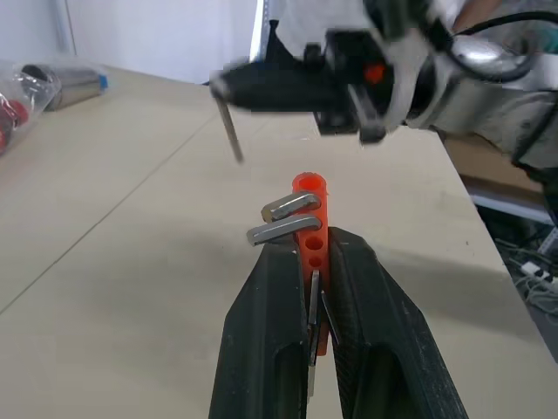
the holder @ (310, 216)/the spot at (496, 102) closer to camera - The holder @ (310, 216).
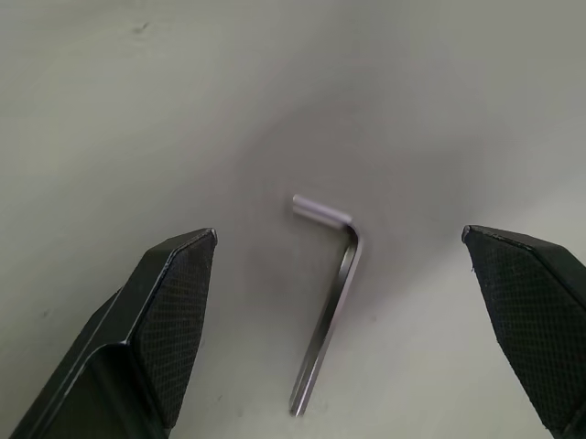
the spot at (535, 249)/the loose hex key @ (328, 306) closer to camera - The spot at (535, 249).
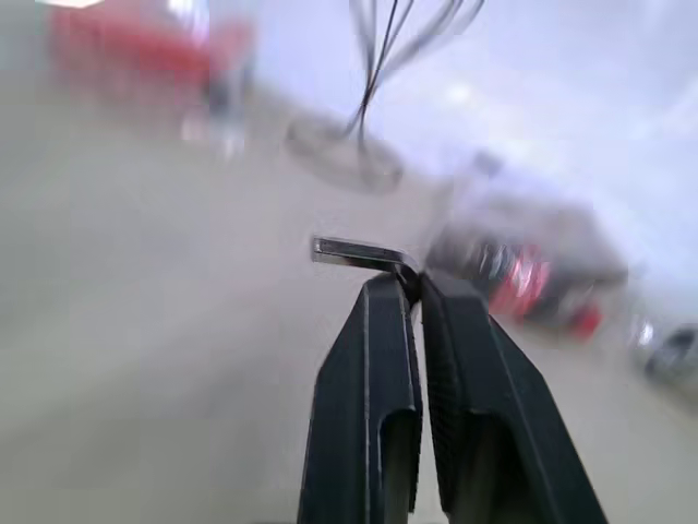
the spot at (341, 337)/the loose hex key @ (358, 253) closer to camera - The spot at (341, 337).
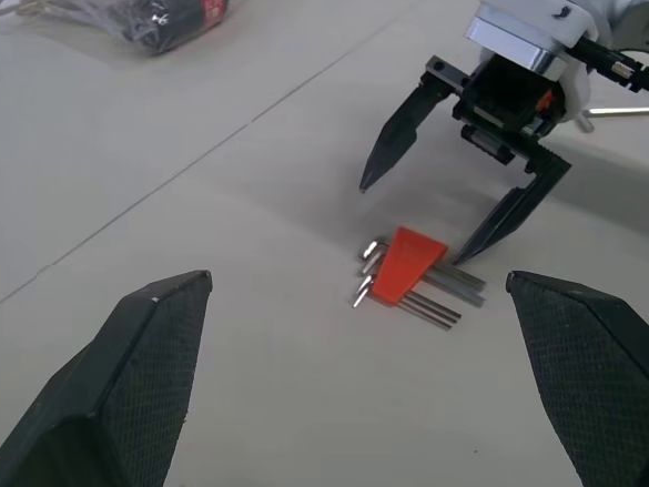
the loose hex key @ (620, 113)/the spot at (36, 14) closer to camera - The loose hex key @ (620, 113).
